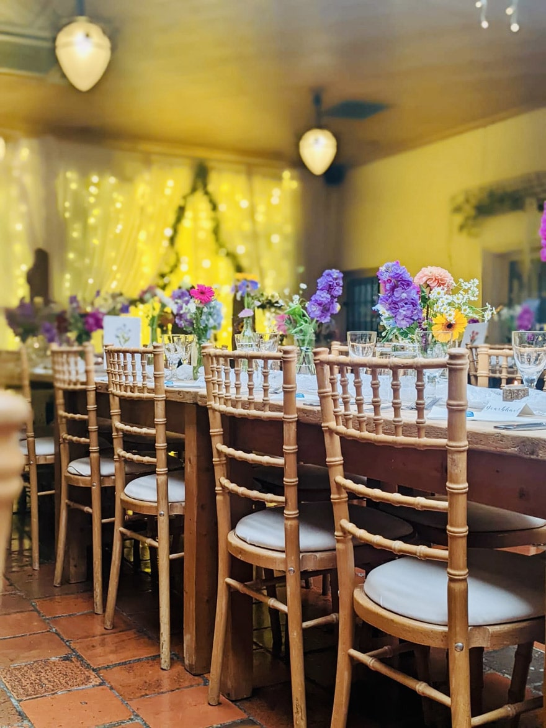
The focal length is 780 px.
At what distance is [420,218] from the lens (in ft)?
14.6

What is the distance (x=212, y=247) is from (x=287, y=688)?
308cm

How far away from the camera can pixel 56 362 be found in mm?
2930

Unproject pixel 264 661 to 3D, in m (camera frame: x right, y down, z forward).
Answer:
(-0.02, 0.86, 2.26)

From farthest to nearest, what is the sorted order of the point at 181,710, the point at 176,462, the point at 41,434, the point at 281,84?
the point at 281,84
the point at 41,434
the point at 176,462
the point at 181,710

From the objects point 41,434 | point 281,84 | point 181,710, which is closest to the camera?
point 181,710

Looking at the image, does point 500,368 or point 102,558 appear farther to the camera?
point 102,558

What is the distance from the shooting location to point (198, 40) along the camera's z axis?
4.37 metres

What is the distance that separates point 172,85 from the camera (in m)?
4.50

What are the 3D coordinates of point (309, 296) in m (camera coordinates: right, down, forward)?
(0.23, -0.43, 4.95)

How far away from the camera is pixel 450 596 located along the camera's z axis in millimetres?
1287

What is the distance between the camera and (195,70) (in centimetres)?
447

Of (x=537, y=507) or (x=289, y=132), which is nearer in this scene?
(x=537, y=507)

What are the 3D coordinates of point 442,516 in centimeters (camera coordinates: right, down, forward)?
(43, 39, 199)

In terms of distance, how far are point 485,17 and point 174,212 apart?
2.02m

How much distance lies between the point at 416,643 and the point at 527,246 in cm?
298

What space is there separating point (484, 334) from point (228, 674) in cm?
262

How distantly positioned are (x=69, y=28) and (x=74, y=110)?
1.39 ft

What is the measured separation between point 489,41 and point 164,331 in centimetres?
236

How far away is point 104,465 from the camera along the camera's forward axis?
2.88 meters

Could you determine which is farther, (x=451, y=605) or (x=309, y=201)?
(x=309, y=201)

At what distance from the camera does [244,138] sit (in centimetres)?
479

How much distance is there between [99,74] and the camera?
4324 mm
